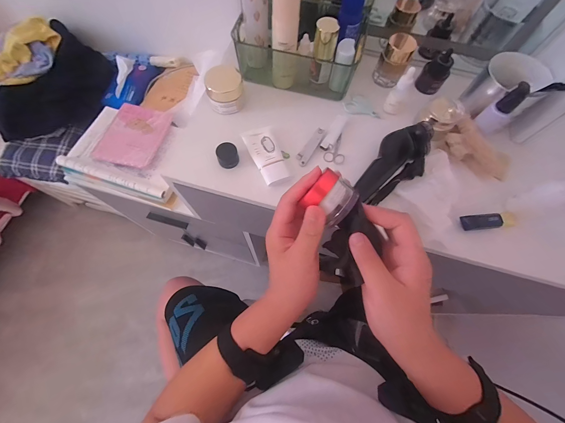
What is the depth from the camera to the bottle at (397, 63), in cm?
45.7
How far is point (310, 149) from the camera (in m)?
0.413
